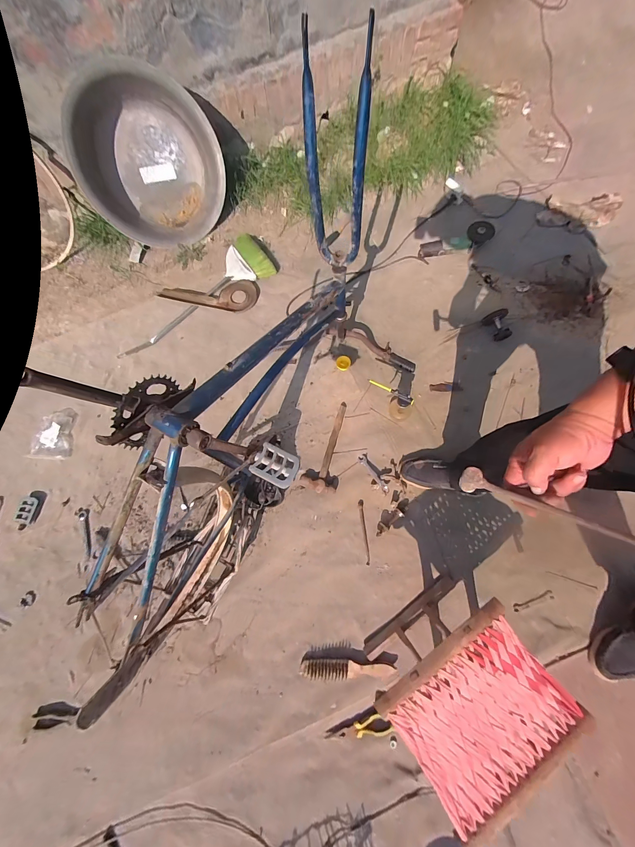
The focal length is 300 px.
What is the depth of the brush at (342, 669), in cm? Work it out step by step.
Edge pixels: (300, 669), (397, 669)
True size parallel to the image plane ~ 27.2 cm
Size in the image = 397 - 300 = 97 px
Depth = focal length * true size / size in the image = 300 * 27.2 / 97 = 84.1 cm
